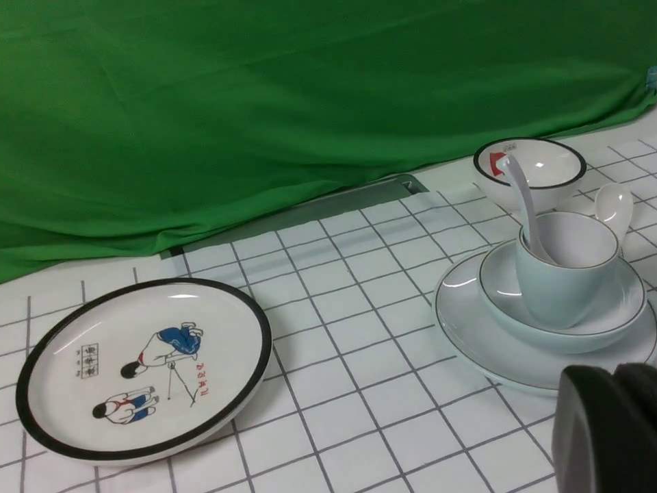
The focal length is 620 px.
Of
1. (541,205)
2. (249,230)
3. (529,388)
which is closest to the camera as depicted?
(529,388)

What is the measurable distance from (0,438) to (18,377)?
1.73 inches

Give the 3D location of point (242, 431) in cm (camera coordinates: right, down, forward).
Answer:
(-6.1, 13.3, 44.8)

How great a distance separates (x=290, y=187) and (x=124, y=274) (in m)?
0.19

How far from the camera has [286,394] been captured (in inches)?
18.61

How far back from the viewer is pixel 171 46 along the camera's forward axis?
1.911 ft

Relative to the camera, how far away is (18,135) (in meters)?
0.57

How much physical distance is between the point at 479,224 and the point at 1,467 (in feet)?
1.53

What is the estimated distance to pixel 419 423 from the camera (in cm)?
44.1

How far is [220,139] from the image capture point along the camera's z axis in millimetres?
637

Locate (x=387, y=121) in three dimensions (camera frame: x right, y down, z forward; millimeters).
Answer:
(67, -142, 702)

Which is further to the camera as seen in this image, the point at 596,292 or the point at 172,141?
the point at 172,141

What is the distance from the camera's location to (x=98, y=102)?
584mm

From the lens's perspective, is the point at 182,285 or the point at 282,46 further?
the point at 282,46

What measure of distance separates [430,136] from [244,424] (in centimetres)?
42.4

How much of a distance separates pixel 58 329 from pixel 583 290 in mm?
415

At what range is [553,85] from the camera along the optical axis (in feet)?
2.50

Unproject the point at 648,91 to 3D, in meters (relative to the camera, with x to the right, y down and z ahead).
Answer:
(0.441, -0.214, 0.835)

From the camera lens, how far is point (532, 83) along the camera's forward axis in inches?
29.54

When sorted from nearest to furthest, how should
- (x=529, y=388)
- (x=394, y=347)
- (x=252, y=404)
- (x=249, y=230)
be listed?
(x=529, y=388) < (x=252, y=404) < (x=394, y=347) < (x=249, y=230)

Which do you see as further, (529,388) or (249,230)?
(249,230)

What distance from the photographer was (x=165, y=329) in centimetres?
53.4

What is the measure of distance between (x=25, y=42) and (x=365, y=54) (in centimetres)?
31.6
